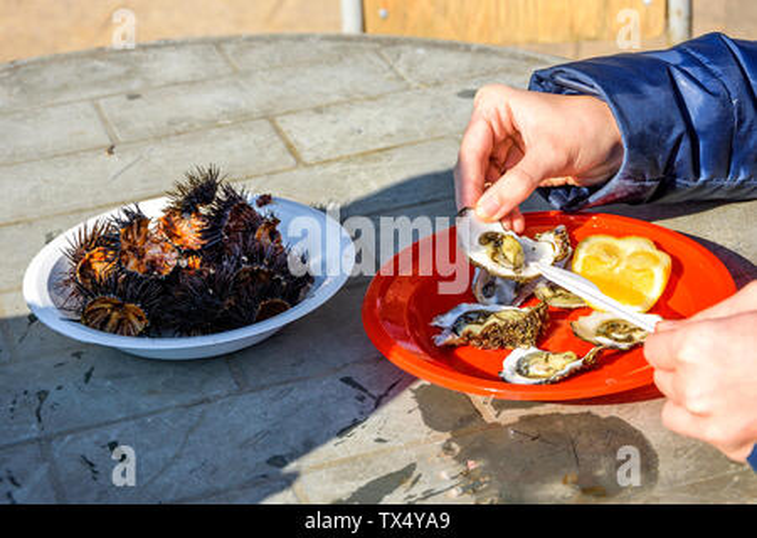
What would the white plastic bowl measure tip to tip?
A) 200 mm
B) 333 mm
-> A
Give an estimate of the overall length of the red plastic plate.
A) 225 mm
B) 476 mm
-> A
